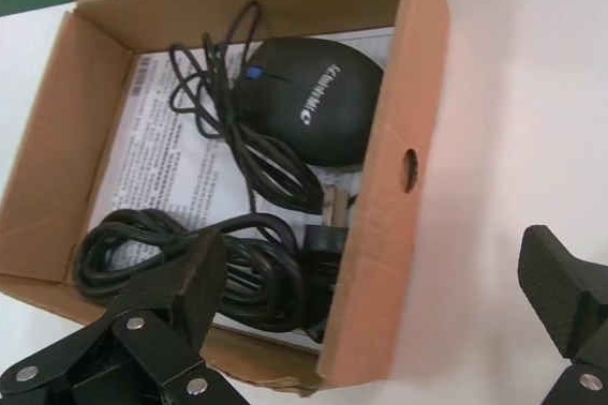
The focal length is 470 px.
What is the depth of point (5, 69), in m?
0.407
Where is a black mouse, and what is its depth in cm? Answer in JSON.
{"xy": [308, 86], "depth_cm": 21.4}
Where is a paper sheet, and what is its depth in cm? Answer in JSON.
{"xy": [172, 173], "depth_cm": 28.9}
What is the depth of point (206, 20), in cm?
28.0
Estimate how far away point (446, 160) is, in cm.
21.4
